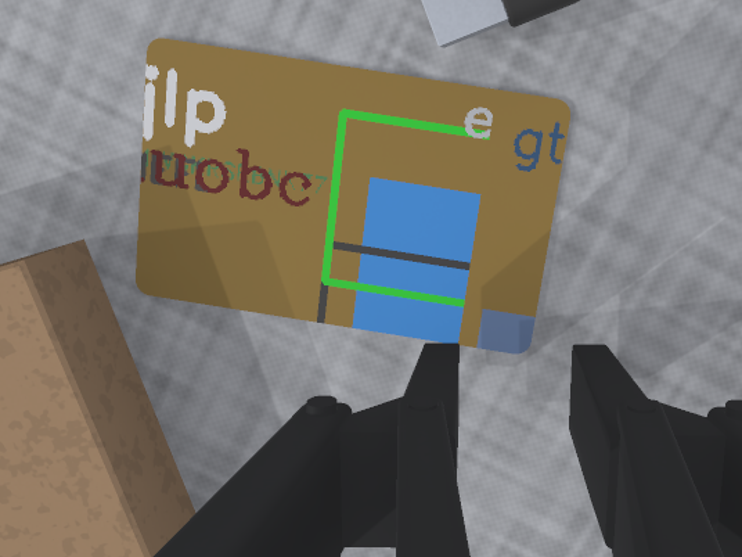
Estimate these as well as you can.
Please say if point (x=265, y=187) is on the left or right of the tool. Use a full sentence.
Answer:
Relative to the gripper, point (x=265, y=187) is on the left.
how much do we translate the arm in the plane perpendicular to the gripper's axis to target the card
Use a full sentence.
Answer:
The lateral and vertical move bringing the gripper in line with the card is 3.4 centimetres left and 3.8 centimetres up.
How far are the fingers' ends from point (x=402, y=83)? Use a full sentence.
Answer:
The straight-line distance between the gripper tips and point (x=402, y=83) is 6.5 centimetres.
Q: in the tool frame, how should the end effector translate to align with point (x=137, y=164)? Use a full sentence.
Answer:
In the wrist camera view, aligning the jaws with point (x=137, y=164) takes a move of 7.8 centimetres left and 4.4 centimetres up.
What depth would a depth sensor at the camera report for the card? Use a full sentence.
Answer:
The depth at the card is 15.3 centimetres.
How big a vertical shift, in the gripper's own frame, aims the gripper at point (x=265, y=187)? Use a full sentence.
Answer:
In end-effector coordinates, the vertical delta from the gripper's pointing axis to point (x=265, y=187) is 3.9 centimetres up.
